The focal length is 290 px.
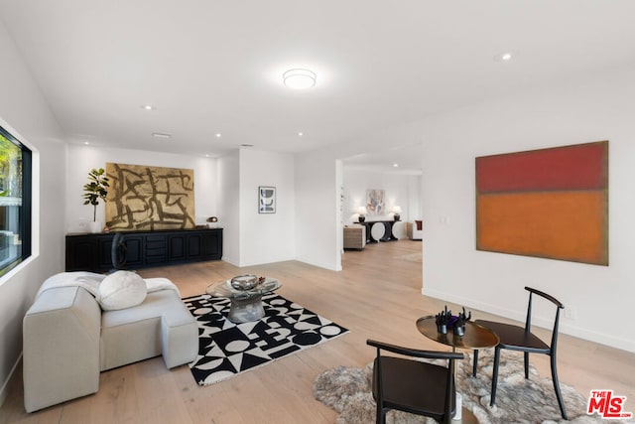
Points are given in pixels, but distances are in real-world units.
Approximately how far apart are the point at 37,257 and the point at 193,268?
3.21 metres

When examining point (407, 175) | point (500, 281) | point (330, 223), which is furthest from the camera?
point (407, 175)

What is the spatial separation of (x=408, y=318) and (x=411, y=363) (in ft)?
6.23

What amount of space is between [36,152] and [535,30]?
16.0 feet

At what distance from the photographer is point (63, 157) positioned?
17.4ft

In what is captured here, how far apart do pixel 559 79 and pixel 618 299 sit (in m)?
2.26

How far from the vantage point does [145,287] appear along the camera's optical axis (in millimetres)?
2889

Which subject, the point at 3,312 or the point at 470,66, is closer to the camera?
the point at 3,312

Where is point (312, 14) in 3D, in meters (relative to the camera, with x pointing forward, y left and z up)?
(1.98, 0.04, 1.37)

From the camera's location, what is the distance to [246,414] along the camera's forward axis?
192 centimetres

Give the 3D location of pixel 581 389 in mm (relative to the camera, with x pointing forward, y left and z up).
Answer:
(2133, -1971, -1324)

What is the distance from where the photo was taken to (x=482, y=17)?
202 centimetres

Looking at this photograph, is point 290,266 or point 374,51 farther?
point 290,266

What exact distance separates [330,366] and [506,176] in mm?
2940

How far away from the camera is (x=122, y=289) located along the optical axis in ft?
8.76

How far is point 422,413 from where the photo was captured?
1347 mm

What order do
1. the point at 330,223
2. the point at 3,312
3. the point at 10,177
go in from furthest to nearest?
the point at 330,223 > the point at 10,177 > the point at 3,312

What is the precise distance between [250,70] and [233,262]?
15.8 ft

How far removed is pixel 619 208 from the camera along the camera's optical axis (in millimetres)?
2713

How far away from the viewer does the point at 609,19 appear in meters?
2.05

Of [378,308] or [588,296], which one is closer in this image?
[588,296]

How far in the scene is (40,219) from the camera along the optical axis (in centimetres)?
328

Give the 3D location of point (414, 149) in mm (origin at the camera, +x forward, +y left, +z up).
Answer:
(6809, -2301, 1487)
